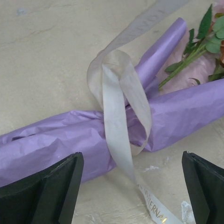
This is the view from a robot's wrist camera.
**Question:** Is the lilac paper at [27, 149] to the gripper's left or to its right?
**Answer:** Left

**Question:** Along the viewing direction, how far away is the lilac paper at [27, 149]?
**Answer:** Around 18.0 centimetres

